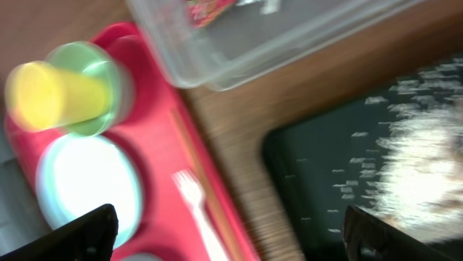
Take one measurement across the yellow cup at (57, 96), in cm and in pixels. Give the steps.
True size ≈ 6.8 cm
Edges: (50, 65), (64, 125)
Apparent size = √((64 − 50)² + (125 − 65)²) = 62 px
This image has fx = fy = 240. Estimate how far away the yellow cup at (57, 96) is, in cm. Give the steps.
Depth = focal length × true size / apparent size = 240 × 6.8 / 62 = 26.3 cm
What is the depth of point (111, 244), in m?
0.09
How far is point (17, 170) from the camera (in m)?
0.41
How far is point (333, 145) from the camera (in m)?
0.26
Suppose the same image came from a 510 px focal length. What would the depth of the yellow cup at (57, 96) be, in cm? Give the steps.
Depth = focal length × true size / apparent size = 510 × 6.8 / 62 = 55.9 cm
